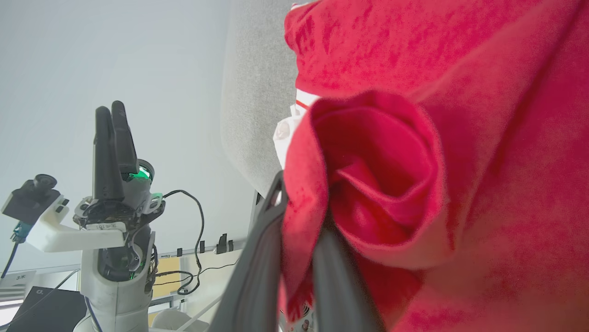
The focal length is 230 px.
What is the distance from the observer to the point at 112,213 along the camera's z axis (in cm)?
20.7

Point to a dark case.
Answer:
(42, 309)

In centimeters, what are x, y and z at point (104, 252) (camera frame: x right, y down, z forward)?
(-21.6, 10.2, 24.9)

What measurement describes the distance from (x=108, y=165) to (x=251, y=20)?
287 millimetres

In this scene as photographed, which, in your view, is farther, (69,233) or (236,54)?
(236,54)

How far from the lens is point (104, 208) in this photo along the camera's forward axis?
0.21 m

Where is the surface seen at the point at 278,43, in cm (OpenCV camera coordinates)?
(-1.7, -14.2, 26.3)

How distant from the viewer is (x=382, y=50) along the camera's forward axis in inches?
5.51

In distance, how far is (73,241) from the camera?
0.19 meters

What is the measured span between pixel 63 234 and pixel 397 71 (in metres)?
0.30

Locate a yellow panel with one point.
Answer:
(168, 266)

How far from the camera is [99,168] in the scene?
198 mm

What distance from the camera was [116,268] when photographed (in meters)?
0.26

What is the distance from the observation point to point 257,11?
1.073ft

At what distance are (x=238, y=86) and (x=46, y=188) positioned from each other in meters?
0.28

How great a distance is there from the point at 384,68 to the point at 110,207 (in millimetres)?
259

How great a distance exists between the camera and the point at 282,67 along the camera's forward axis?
0.845ft
